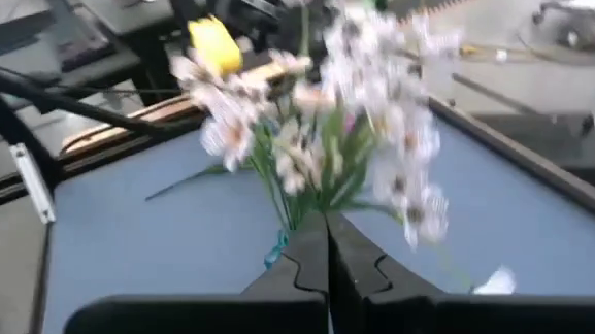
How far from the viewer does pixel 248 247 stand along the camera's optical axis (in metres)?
0.497

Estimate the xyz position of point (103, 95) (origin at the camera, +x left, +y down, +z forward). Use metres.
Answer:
(0.548, -0.202, 0.930)

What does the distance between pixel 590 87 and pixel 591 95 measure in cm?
9.5

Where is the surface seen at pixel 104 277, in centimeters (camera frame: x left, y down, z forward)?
(28.9, 16.6, 48.9)

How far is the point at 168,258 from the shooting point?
1.644 feet

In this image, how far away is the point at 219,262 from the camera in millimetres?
485

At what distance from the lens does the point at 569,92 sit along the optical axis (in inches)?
77.90

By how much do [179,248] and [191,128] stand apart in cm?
31.7

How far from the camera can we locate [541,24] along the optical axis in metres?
2.621

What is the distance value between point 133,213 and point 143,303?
614mm

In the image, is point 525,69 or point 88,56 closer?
point 88,56

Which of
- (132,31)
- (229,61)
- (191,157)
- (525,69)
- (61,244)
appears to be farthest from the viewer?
(525,69)

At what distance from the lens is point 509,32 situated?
103.00 inches

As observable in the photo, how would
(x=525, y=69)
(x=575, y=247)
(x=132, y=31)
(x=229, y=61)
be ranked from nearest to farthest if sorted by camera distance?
(x=229, y=61) → (x=575, y=247) → (x=132, y=31) → (x=525, y=69)

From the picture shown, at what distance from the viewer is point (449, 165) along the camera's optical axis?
22.30 inches

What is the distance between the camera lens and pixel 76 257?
0.526 metres

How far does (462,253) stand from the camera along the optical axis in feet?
1.465

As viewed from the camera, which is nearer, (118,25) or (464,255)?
(464,255)

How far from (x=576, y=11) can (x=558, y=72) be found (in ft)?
2.368

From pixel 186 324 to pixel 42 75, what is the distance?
1091 millimetres

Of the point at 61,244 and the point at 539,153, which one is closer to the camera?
the point at 61,244

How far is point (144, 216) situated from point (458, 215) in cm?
50.7

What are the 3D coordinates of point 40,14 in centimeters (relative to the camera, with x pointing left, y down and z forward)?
(173.9, -102.9, 221.6)
